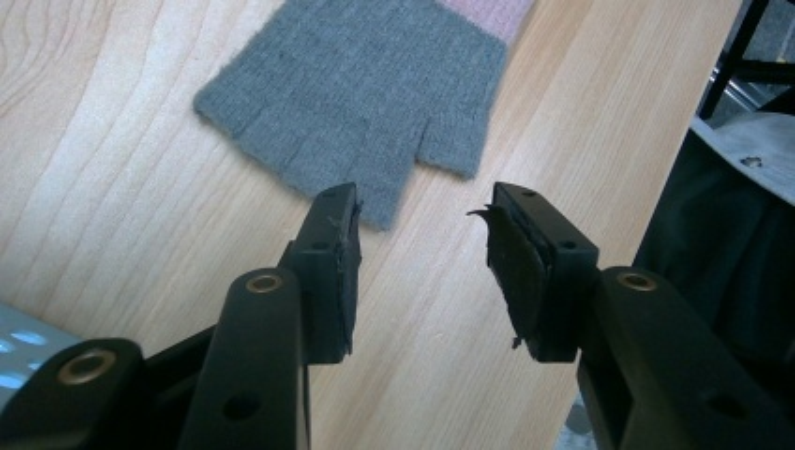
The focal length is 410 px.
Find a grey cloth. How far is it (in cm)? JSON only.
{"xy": [351, 94], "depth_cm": 17.9}
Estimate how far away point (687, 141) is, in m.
0.245
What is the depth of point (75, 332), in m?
0.146
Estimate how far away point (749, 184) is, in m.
0.238
